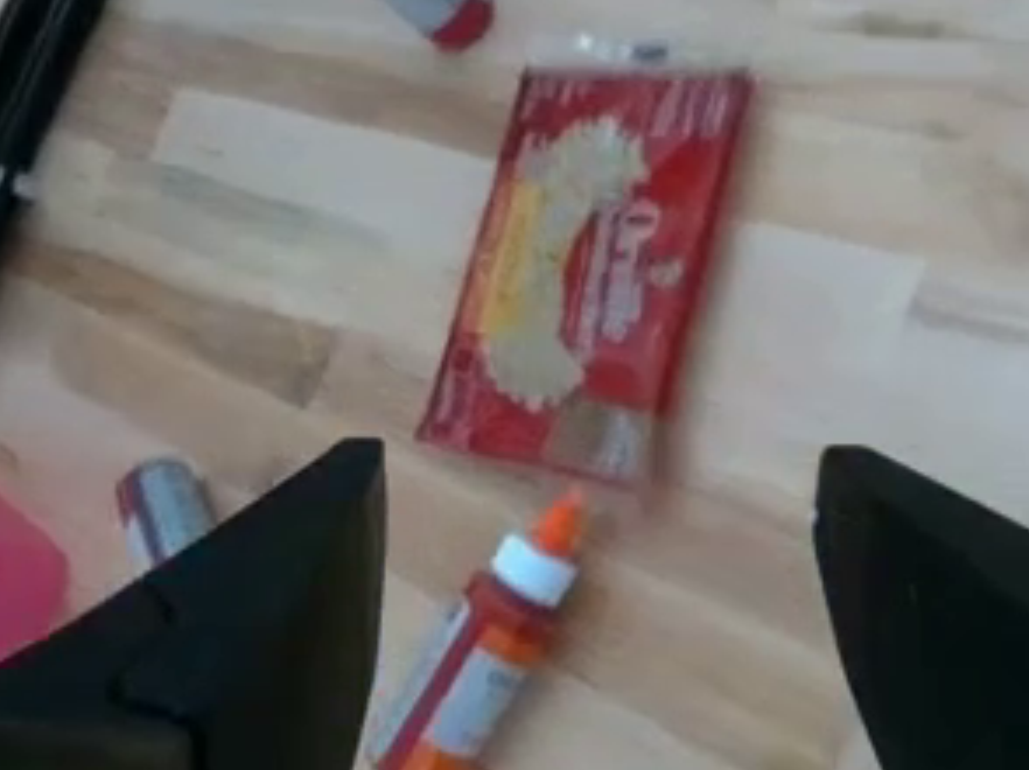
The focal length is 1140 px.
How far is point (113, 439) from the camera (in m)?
0.572
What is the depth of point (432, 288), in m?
0.489
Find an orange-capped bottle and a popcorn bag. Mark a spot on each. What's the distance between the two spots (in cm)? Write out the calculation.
Orange-capped bottle: pixel (432, 729), depth ~ 38.8 cm
Popcorn bag: pixel (554, 379), depth ~ 42.3 cm
Offset across the image ~ 12.5 cm
Depth offset = 42.3 - 38.8 = 3.5 cm
Total distance = sqrt(offset across the image**2 + depth offset**2) = sqrt(12.5**2 + 3.5**2) = 13.0 cm
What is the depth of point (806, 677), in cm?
35.8
